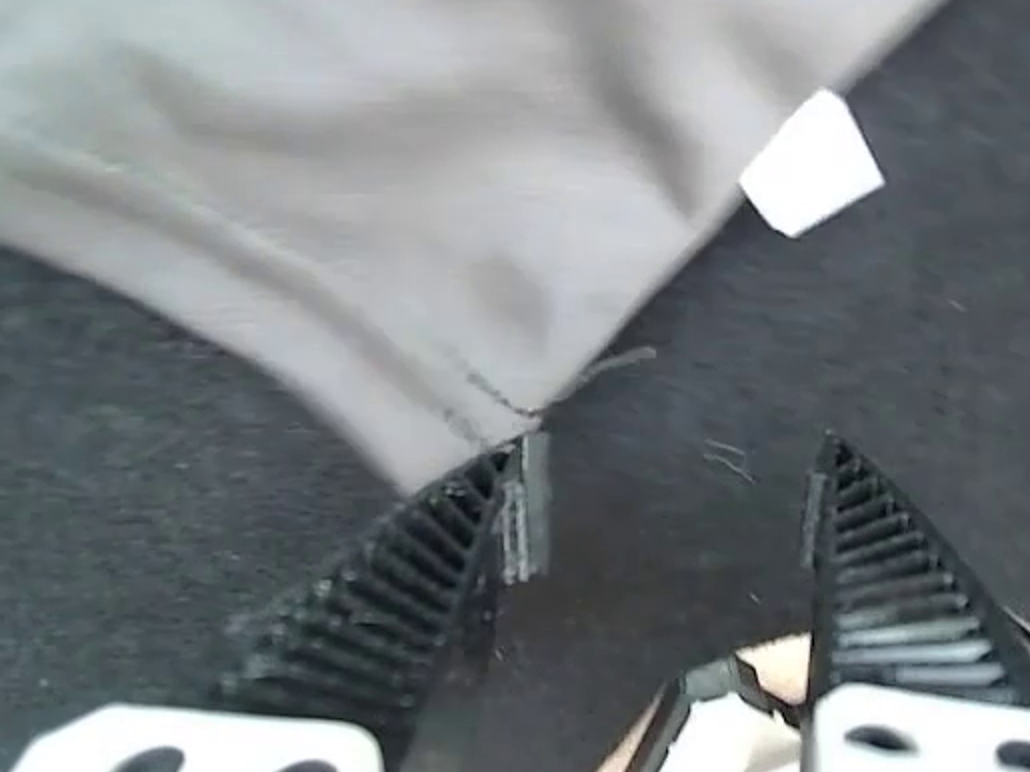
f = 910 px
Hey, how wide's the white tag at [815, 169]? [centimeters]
2.5 cm.

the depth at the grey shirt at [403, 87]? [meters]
0.153 m.

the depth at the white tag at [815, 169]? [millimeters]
177 mm.

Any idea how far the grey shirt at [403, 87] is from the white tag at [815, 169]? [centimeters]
7.9 cm.

